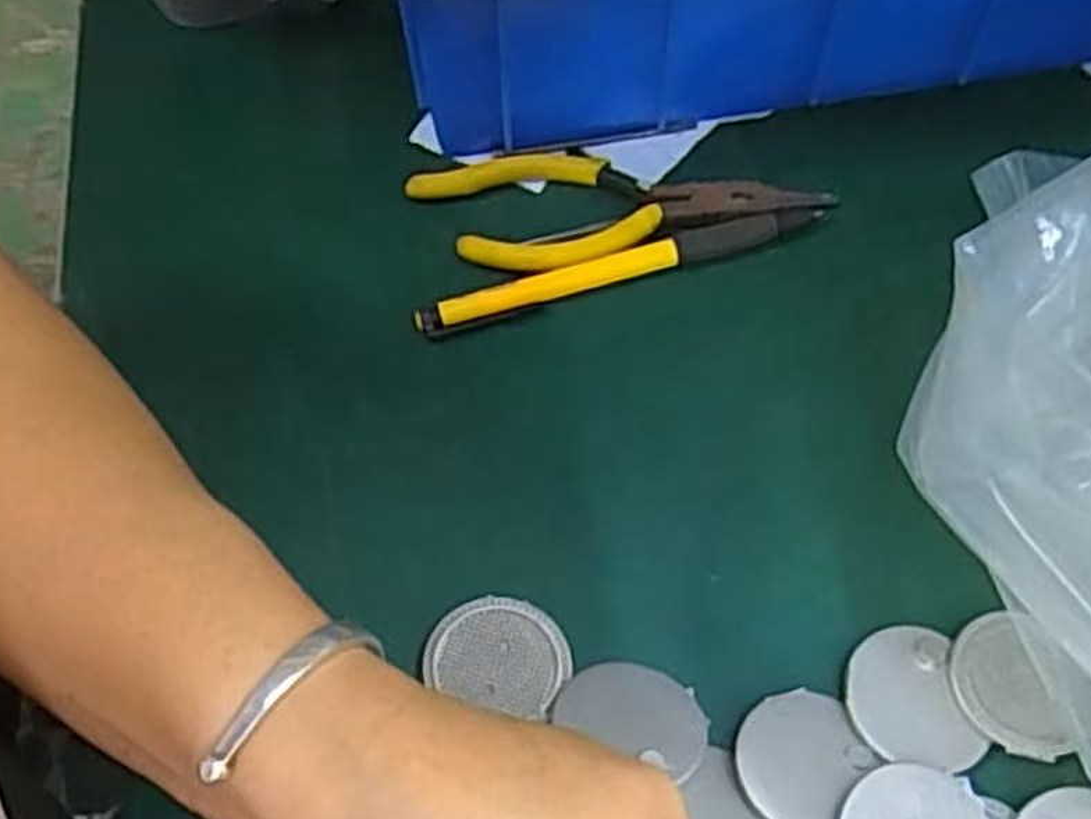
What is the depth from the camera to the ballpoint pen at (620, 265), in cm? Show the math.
Edges: (416, 322), (824, 214)
Actual size across the line of sight: about 14.1 cm
Size in pixels = sqrt((824 - 416)^2 + (322 - 214)^2) = 422 px
Focal length: about 1060 px
Depth = focal length * actual size / size in pixels = 1060 * 14.1 / 422 = 35.4 cm
